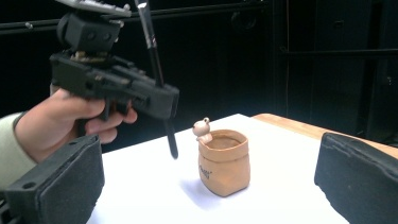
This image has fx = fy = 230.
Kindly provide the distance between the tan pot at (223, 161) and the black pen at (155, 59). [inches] About 6.8 inches.
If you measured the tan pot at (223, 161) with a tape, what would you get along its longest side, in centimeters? About 10.5 centimeters.
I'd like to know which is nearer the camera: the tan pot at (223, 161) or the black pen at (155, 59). The black pen.
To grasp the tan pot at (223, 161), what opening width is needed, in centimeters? About 7.4 centimeters.
